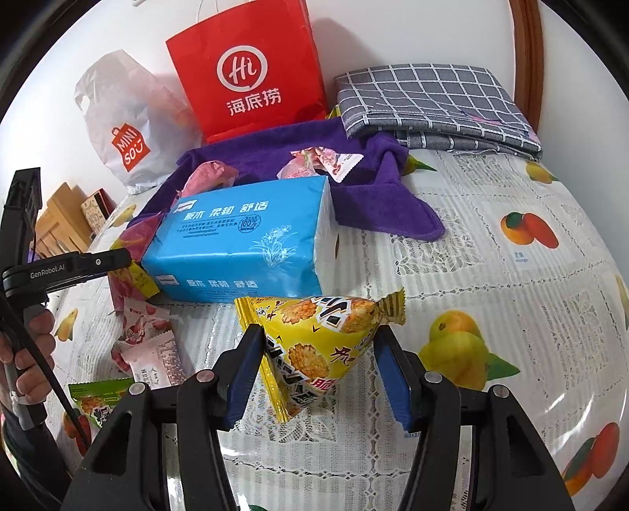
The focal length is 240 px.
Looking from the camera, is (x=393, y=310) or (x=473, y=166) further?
(x=473, y=166)

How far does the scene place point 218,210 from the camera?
17.4cm

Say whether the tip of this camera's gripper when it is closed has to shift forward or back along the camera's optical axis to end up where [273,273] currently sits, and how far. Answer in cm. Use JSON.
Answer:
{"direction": "forward", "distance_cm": 2.0}

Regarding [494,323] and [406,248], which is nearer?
[494,323]

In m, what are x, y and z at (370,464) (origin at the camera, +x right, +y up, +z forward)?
(0.029, -0.111, 0.101)

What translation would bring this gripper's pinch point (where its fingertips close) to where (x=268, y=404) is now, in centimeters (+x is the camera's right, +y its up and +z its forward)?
(-3.4, -5.1, 0.5)

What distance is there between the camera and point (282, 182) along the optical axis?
0.182m

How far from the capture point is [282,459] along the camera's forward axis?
11.0 cm

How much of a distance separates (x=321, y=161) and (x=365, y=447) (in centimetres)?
27.5

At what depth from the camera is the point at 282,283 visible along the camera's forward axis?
157 mm

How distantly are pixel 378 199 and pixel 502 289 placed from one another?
0.423 ft

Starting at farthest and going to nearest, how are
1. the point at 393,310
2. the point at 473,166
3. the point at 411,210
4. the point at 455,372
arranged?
the point at 473,166 > the point at 411,210 > the point at 455,372 > the point at 393,310

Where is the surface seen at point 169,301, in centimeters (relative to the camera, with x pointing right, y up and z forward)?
(-14.8, -3.4, 20.5)

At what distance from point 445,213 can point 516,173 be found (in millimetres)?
178

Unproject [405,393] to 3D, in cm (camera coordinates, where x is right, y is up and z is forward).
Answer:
(2.8, -4.1, 6.8)

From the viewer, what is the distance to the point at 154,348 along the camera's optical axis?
0.506 feet

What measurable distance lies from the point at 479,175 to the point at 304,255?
0.266m

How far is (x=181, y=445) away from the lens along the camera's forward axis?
4.2 centimetres

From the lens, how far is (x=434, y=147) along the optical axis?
0.281m

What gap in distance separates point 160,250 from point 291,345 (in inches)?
5.66

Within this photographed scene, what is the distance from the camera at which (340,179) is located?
236 mm

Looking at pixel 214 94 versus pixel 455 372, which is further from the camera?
pixel 214 94

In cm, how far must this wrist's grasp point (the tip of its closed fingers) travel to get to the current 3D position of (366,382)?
4.4

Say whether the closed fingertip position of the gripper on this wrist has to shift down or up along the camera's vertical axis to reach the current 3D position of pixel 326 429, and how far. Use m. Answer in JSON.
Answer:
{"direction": "down", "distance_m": 0.058}

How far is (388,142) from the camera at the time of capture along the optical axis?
23.8cm

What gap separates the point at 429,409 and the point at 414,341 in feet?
0.294

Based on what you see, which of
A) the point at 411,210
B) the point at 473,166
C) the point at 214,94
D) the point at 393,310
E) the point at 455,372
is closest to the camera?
the point at 393,310
